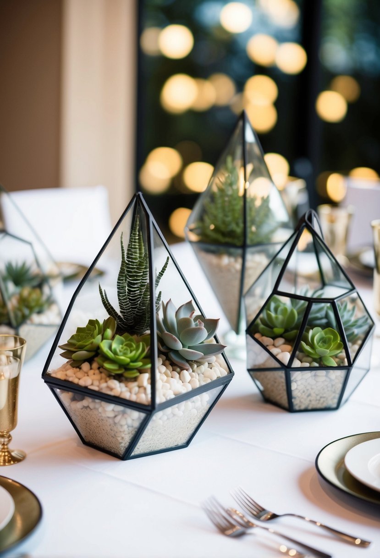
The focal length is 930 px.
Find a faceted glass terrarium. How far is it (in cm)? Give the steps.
Location: (136, 348)
Endpoints: (136, 196), (138, 454)
Size in pixels = √((138 - 136)² + (454 - 196)²) = 258 px
True size ≈ 26.6 cm
Distance from the camera = focal length × true size / size in pixels = 930 × 26.6 / 258 = 95.9 cm
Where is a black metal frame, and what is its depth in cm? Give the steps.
Location: (118, 400)
Endpoints: (131, 458), (137, 192)
Size in pixels = √((137 - 131)² + (458 - 192)²) = 266 px
True size ≈ 26.9 cm
Distance from the camera = focal length × true size / size in pixels = 930 × 26.9 / 266 = 94.0 cm
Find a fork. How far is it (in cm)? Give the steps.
Location: (272, 516)
Endpoints: (231, 493), (368, 544)
Size in pixels = √((368 - 231)² + (544 - 493)²) = 146 px
True size ≈ 13.7 cm
Distance from the camera = focal length × true size / size in pixels = 930 × 13.7 / 146 = 87.3 cm
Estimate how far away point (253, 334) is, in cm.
108.7
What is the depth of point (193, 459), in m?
0.96
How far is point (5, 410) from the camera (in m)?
0.94
